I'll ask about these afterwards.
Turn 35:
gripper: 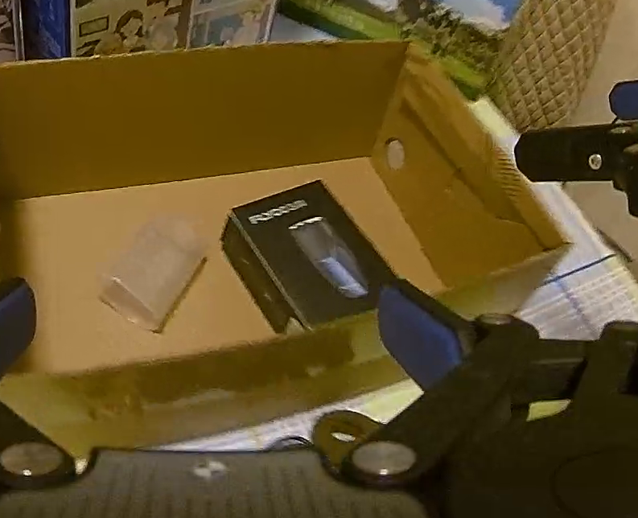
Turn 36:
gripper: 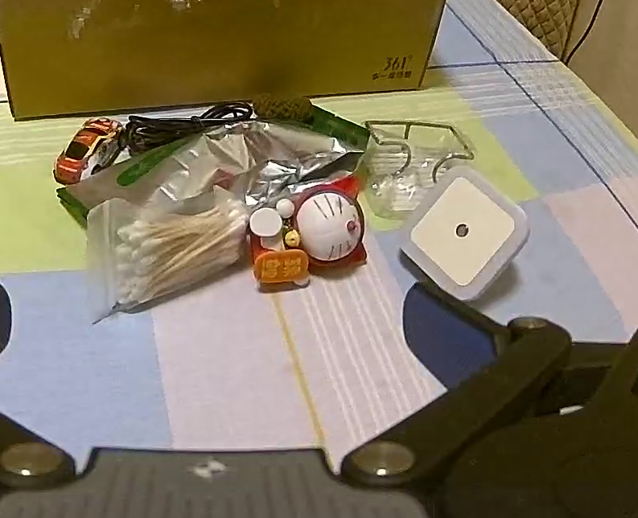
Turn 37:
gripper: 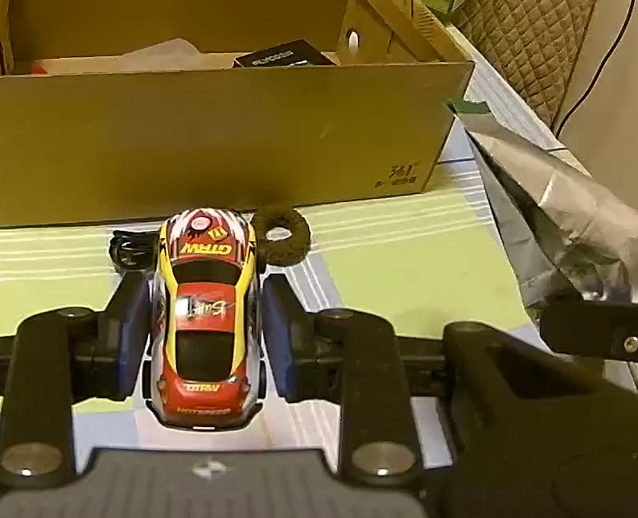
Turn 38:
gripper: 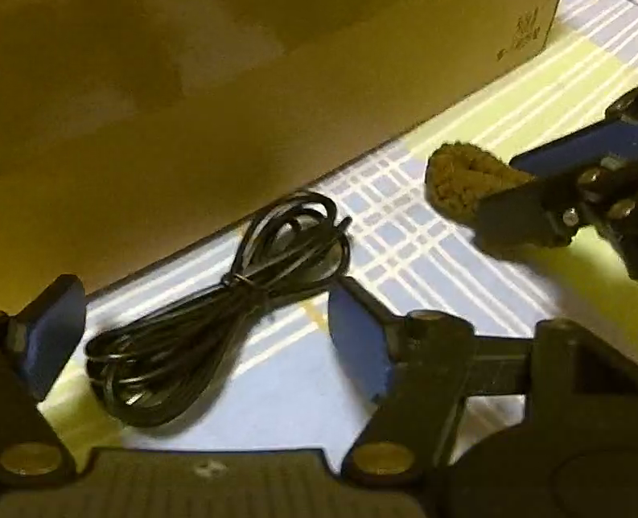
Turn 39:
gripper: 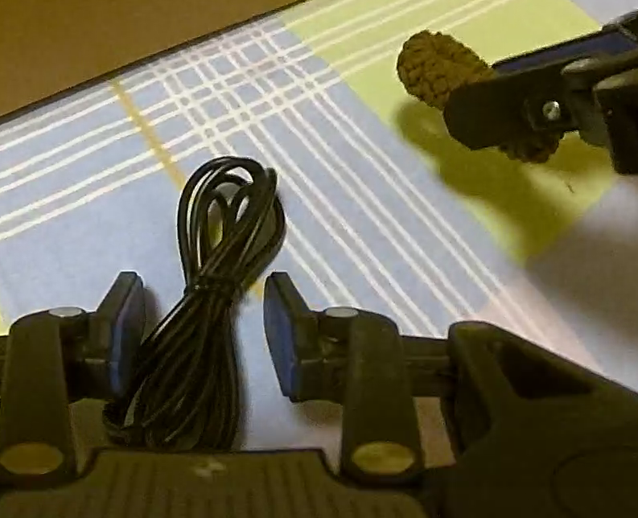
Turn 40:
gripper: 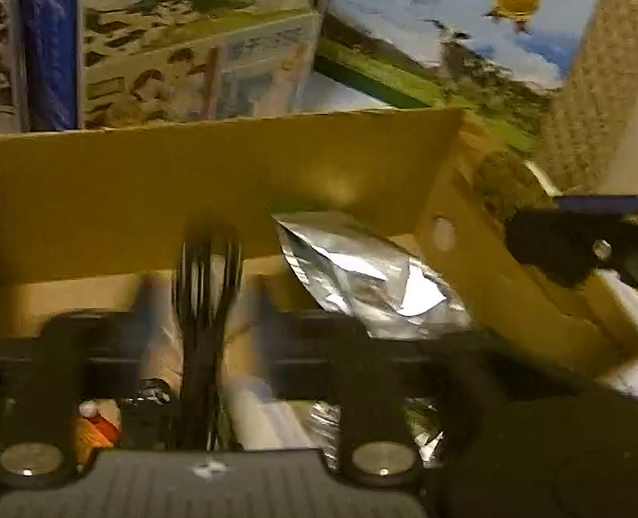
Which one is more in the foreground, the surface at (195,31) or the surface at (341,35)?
the surface at (195,31)

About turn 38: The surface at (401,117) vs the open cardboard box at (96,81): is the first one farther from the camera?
yes

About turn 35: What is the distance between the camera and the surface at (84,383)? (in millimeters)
about 234 millimeters

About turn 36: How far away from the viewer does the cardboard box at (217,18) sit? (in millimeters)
about 379 millimeters

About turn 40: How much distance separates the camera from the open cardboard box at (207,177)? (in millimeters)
about 351 millimeters

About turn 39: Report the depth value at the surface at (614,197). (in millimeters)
about 217 millimeters

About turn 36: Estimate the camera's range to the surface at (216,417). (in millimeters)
about 291 millimeters

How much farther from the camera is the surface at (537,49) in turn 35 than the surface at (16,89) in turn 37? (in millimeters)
593 millimeters

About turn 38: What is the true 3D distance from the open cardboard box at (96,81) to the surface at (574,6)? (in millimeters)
about 298 millimeters

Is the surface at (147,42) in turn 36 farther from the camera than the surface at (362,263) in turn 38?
yes

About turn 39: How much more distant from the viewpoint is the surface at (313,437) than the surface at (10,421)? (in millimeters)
about 91 millimeters

